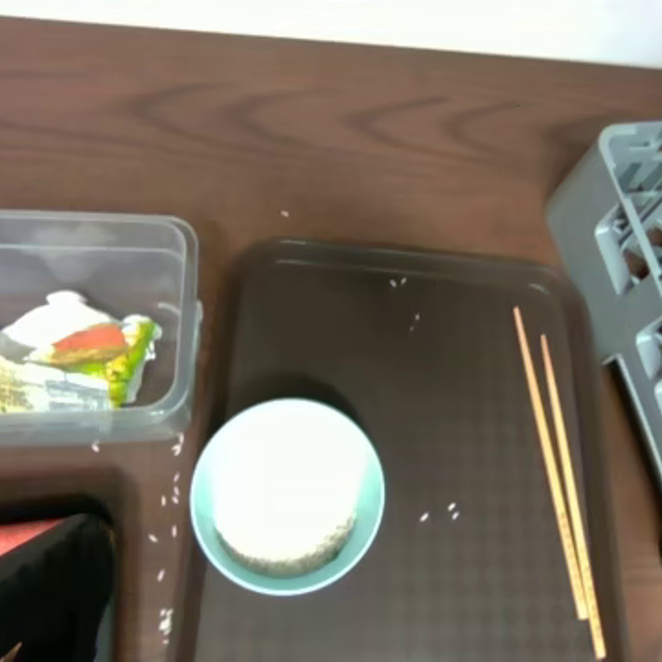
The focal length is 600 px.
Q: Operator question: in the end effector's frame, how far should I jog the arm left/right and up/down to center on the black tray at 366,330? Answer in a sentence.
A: The sideways and vertical offset from the gripper's axis to the black tray at 366,330 is 2.5 cm left and 13.6 cm down.
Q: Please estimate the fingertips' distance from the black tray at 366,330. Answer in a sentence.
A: The distance separating the black tray at 366,330 from the fingertips is 38.3 cm.
